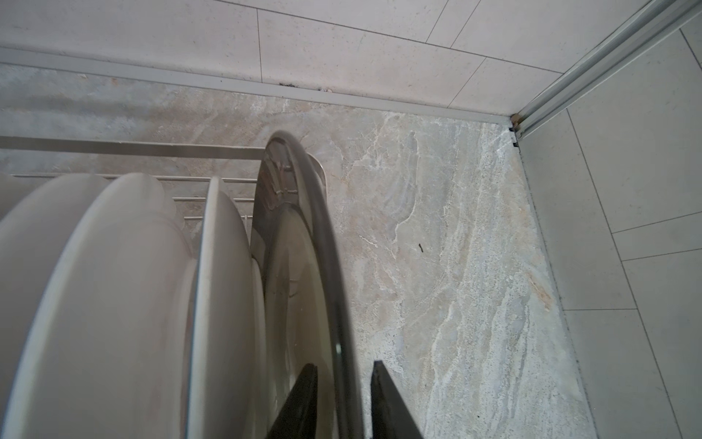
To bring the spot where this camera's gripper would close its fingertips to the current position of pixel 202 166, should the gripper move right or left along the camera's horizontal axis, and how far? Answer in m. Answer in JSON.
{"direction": "left", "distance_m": 0.156}

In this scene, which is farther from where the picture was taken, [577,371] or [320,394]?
[577,371]

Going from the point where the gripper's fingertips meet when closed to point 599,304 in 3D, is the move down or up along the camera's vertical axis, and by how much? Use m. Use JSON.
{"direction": "down", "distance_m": 0.042}

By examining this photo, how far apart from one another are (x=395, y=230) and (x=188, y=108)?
0.292 metres

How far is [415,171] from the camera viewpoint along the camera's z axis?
0.353m

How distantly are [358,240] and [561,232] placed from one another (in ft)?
1.193

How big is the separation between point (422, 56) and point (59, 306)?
420 mm

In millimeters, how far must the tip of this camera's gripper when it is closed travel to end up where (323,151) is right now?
281

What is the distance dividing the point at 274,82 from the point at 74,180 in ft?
1.048

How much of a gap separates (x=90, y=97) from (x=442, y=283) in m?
0.462

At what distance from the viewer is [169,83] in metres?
0.307

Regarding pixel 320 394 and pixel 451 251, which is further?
pixel 451 251

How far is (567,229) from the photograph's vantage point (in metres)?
0.403

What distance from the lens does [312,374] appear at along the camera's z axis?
86 mm

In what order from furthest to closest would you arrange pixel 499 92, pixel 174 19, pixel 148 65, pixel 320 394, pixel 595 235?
pixel 499 92 → pixel 595 235 → pixel 148 65 → pixel 174 19 → pixel 320 394

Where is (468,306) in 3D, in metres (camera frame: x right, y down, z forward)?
(0.170, 0.085, 0.318)

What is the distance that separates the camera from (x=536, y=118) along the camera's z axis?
424mm

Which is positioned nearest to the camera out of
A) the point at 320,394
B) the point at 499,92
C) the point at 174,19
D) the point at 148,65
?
the point at 320,394

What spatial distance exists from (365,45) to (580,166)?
0.374 meters

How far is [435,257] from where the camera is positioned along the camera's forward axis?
1.067 feet

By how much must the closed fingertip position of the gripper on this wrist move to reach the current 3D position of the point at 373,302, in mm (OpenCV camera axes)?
(42, 23, 196)

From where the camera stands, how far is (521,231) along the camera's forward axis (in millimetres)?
370

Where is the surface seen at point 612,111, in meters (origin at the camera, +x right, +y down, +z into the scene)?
(0.388, -0.166, 0.348)

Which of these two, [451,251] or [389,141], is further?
[389,141]

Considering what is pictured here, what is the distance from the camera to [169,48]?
1.005 ft

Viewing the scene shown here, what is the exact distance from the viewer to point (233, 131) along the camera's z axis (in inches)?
12.03

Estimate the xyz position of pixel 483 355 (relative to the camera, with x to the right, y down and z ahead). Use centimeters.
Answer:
(18.1, 13.8, 30.5)
